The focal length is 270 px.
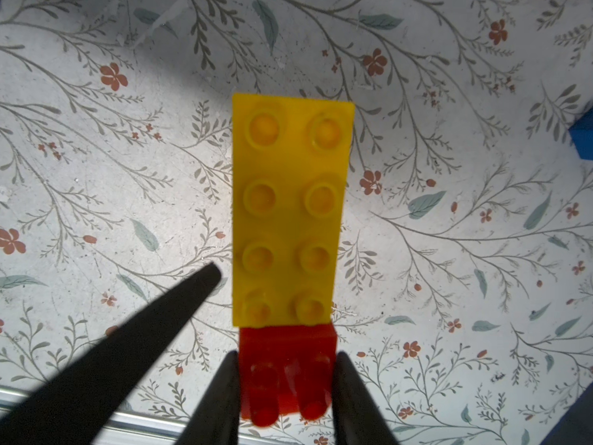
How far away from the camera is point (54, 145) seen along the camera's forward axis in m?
0.158

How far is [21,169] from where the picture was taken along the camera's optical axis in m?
0.159

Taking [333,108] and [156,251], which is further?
[156,251]

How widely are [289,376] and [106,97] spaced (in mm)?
175

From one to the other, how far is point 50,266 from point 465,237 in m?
0.321

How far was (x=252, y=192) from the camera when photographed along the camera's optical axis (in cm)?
7.3

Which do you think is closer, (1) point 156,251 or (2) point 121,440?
(1) point 156,251

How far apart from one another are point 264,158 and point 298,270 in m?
0.033

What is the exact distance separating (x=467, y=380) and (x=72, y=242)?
1.251 ft

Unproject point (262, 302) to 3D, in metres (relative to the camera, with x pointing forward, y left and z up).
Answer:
(0.083, 0.011, -0.023)

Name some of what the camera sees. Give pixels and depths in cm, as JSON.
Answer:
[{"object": "red brick", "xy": [287, 348], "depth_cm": 8.5}, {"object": "yellow oblong brick", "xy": [290, 208], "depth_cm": 7.6}]

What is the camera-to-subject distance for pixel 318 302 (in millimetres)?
86

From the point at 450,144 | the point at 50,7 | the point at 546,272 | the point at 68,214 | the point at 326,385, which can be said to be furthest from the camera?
the point at 546,272

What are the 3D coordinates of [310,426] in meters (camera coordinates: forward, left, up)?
(0.272, -0.014, -0.191)

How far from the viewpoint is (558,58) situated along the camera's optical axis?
7.82 inches

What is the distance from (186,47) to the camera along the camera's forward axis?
15.5 centimetres

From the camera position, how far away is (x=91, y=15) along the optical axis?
0.142m

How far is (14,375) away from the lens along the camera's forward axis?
7.87 inches
